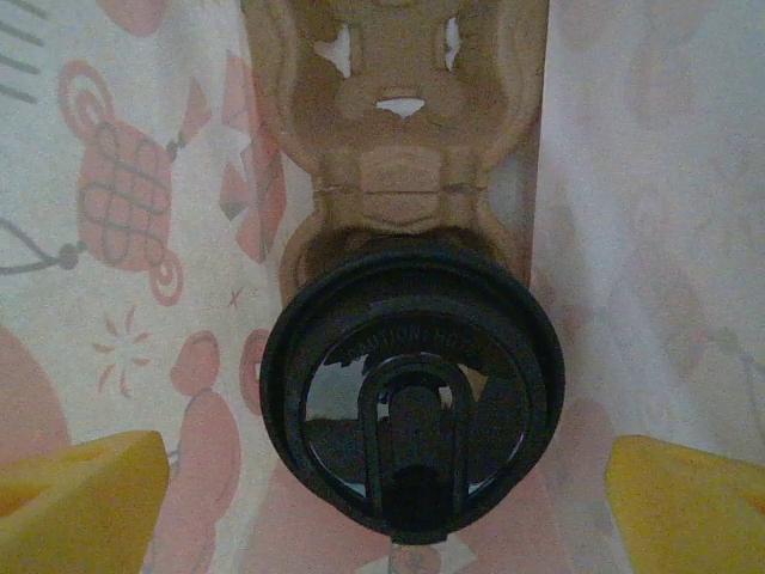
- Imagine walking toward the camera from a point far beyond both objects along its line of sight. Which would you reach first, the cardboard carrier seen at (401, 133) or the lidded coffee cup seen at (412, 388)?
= the cardboard carrier
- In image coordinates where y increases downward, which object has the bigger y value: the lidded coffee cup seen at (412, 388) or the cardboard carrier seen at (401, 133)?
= the lidded coffee cup
